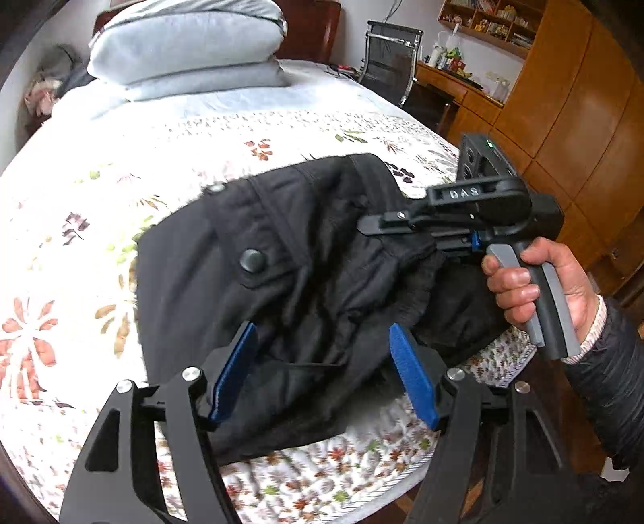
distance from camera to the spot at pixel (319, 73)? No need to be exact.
110 cm.
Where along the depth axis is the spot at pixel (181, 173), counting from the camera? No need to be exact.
39 cm.
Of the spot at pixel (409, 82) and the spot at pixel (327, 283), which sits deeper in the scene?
The spot at pixel (409, 82).
